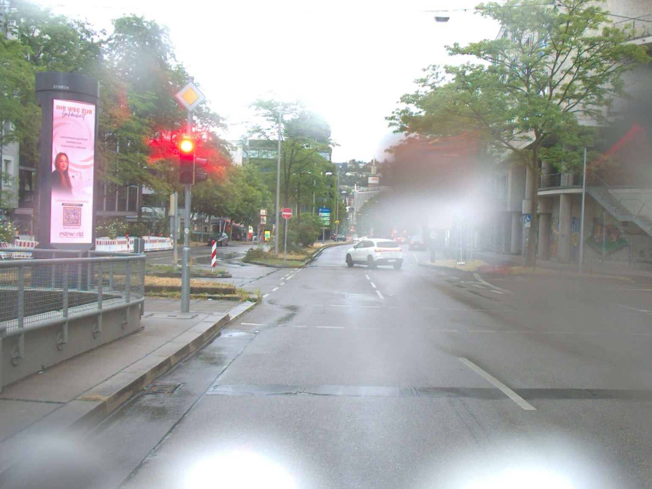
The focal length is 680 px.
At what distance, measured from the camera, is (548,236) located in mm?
52331

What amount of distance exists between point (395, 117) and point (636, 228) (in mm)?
16813

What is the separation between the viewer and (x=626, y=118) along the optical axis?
4038cm

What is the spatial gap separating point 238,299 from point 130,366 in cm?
906

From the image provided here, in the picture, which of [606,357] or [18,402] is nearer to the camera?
[18,402]

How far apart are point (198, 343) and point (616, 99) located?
127 feet

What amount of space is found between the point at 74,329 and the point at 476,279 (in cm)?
2382

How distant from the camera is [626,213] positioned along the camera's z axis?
1593 inches

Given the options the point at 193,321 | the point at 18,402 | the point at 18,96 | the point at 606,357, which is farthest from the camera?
the point at 18,96

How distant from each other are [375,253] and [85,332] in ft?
95.9

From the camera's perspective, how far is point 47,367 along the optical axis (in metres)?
7.18

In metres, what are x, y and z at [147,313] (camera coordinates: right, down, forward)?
(-3.14, 1.17, 12.18)

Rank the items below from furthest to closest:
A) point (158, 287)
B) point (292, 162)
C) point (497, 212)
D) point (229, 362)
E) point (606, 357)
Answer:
point (497, 212) → point (292, 162) → point (158, 287) → point (606, 357) → point (229, 362)

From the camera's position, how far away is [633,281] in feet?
97.0

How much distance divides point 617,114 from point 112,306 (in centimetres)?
3902

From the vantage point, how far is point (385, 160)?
1641 inches

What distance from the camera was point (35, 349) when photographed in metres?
6.91

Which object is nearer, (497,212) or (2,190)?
(2,190)

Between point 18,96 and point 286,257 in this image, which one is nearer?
point 18,96

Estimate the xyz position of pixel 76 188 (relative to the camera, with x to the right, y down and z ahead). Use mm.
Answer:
(-6086, -1302, 16943)

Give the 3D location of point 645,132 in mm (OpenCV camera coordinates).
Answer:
(21017, -7025, 43896)

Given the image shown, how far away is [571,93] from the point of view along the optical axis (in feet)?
123

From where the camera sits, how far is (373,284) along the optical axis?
81.3 ft
